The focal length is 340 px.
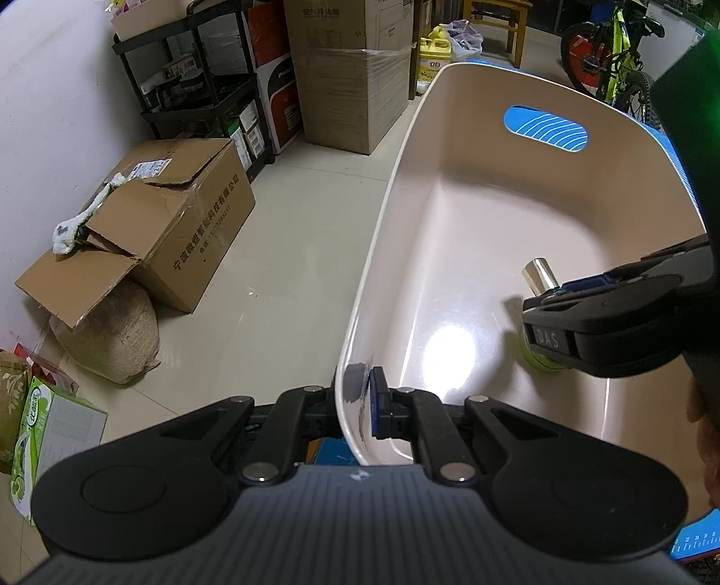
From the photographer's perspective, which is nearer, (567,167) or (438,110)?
(438,110)

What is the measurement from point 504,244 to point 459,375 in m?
0.13

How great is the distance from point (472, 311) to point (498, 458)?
0.605 ft

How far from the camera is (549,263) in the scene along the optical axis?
262 millimetres

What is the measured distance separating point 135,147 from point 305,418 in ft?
3.57

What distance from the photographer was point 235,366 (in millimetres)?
708

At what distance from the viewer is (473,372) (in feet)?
0.71

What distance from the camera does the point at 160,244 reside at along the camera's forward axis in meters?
0.61

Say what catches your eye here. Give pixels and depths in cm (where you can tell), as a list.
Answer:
- tub (450, 179): 30.2 cm
- tin (538, 362)

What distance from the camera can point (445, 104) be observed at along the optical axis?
23.4 centimetres

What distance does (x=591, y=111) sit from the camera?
209mm

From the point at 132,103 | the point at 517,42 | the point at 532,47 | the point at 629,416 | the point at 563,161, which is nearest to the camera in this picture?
the point at 629,416

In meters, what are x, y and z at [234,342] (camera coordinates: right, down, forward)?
(-0.294, 0.112, 0.735)

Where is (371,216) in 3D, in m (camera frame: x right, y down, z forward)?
(0.028, -0.214, 0.909)

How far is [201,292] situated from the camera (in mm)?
782

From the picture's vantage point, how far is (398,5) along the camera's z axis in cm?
71.7

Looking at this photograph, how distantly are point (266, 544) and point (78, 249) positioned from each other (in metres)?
0.84

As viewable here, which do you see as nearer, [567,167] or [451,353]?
[451,353]
